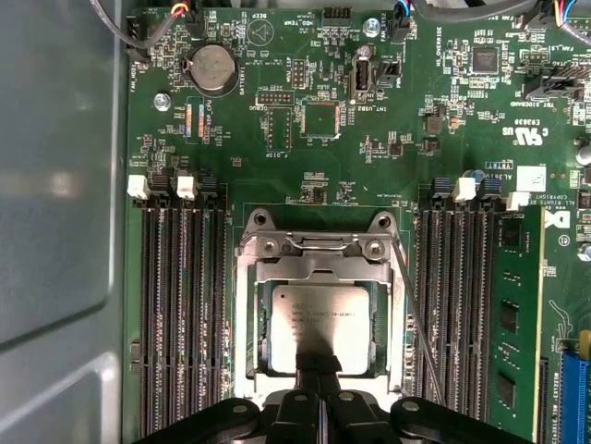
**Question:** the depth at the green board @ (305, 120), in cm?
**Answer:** 16.5

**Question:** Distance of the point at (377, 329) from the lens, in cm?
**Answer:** 16.3

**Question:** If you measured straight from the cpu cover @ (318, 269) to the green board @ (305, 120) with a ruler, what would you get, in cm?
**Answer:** 6.7

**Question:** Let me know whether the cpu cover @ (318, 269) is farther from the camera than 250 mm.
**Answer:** no

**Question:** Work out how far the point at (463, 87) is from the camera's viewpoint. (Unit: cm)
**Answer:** 16.3

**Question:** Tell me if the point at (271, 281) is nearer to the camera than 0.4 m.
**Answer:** yes

